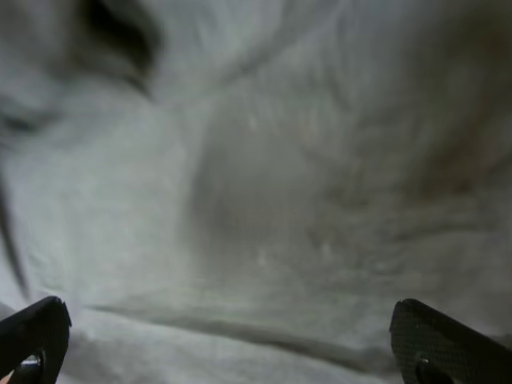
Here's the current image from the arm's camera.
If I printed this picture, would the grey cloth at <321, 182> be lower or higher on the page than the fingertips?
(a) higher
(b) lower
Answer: a
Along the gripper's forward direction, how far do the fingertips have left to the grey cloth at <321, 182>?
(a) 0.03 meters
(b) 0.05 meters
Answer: b
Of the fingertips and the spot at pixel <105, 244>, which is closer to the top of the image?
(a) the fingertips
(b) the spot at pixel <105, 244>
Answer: b
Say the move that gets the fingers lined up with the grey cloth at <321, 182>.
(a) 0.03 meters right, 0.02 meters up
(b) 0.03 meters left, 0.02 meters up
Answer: a
